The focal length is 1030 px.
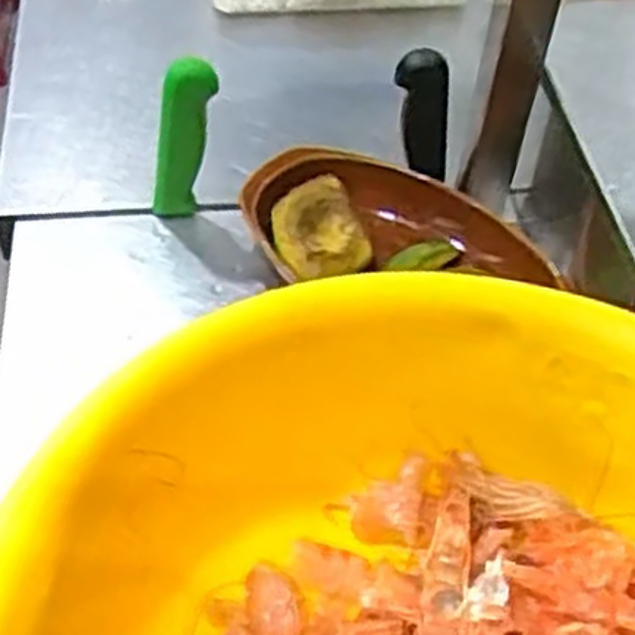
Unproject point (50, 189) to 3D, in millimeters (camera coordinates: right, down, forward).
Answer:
(-199, -95, 753)

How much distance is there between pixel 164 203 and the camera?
73.3 centimetres

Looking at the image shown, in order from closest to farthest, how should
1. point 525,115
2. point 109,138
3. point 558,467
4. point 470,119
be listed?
point 558,467 → point 525,115 → point 109,138 → point 470,119

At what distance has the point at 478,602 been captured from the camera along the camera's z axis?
1.667 feet

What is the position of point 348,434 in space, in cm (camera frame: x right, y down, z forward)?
(1.6, 6.2, 56.4)

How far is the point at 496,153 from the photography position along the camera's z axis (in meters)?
0.75

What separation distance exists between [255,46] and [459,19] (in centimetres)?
18.0

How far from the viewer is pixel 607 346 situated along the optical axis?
1.722 feet

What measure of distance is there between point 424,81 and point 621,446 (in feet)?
0.85

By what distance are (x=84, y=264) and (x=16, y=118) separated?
0.16 metres

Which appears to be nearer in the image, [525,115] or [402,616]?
[402,616]

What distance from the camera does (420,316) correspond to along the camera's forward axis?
0.53 m

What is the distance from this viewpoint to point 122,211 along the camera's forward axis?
73.6 cm

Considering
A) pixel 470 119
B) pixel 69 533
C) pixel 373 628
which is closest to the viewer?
pixel 69 533

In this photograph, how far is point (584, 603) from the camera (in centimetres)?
51.7

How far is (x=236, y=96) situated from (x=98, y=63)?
4.68 inches

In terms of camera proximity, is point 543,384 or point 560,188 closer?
point 543,384

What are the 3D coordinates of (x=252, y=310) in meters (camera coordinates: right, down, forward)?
(-0.032, -0.004, 0.512)

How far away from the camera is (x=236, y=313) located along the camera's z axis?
50.8 cm

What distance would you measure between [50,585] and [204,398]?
11.6 centimetres

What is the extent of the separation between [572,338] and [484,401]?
0.189 feet

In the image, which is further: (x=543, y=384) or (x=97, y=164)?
(x=97, y=164)

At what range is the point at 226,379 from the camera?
0.52 m
